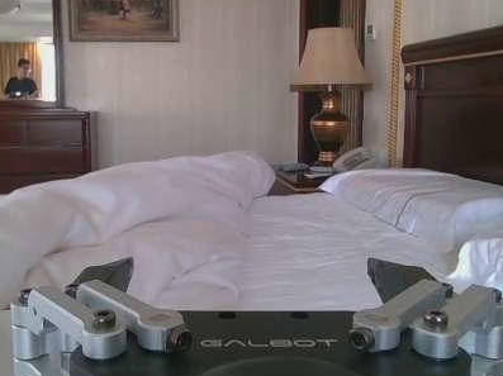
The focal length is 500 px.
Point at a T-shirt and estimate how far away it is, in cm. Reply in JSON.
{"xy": [18, 87], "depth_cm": 355.3}
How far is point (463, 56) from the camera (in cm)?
177.4
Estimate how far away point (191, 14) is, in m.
3.722
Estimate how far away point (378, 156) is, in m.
2.510
